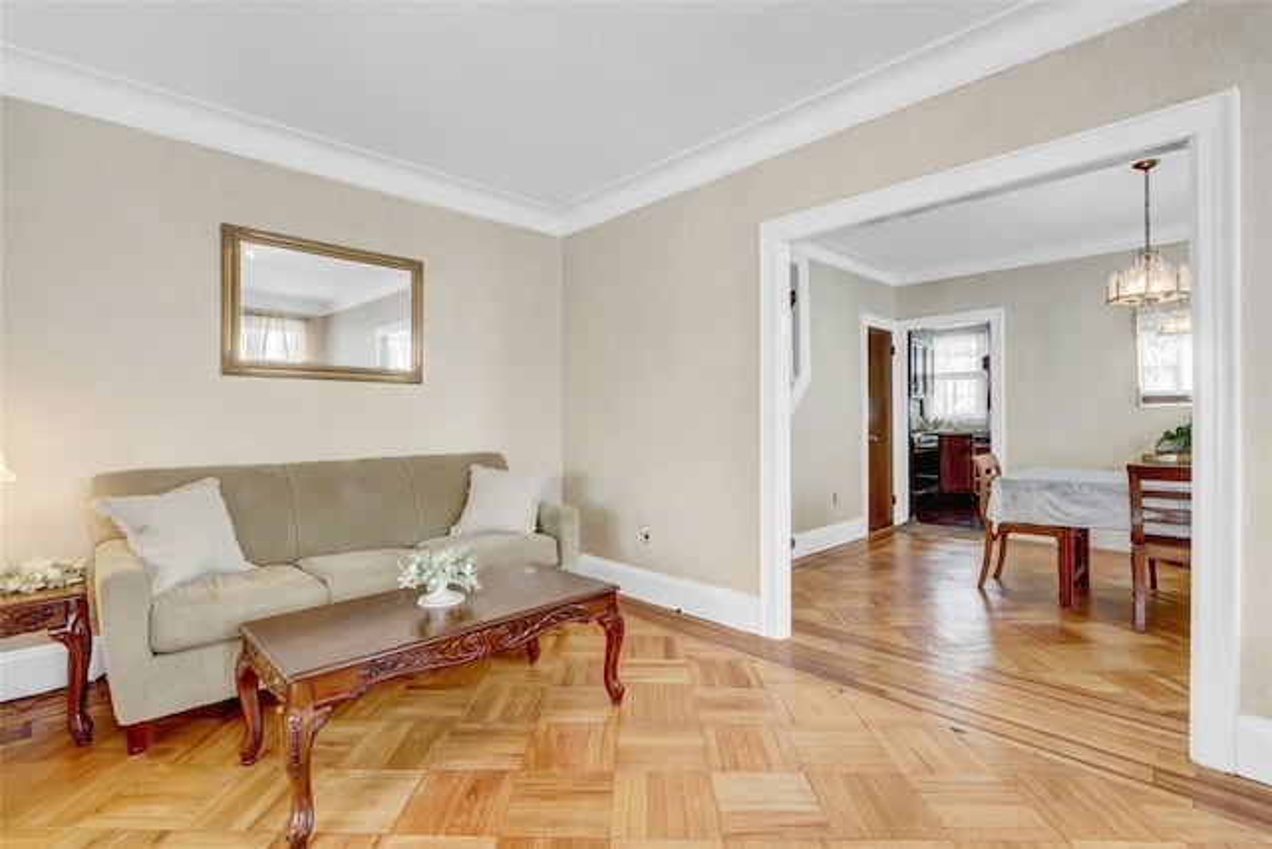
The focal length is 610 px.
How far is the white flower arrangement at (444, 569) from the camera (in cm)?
225.4
